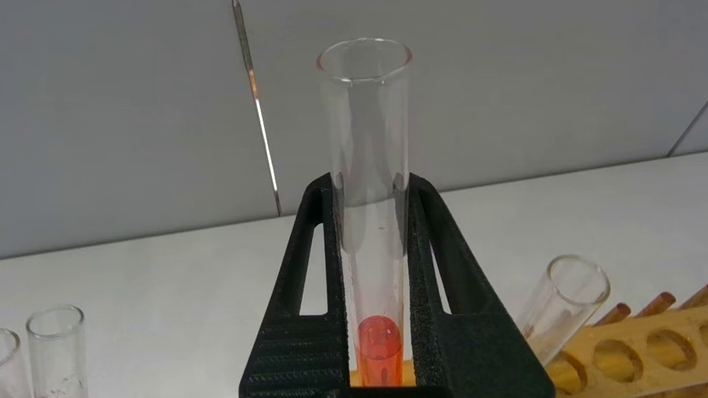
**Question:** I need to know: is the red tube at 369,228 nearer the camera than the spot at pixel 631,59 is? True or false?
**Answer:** true

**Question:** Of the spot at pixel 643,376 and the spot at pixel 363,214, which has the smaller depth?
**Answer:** spot at pixel 363,214

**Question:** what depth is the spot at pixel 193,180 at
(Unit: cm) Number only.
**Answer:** 35.0

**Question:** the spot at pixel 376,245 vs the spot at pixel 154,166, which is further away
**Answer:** spot at pixel 154,166

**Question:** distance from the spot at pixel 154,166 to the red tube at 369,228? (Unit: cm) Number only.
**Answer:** 27.4

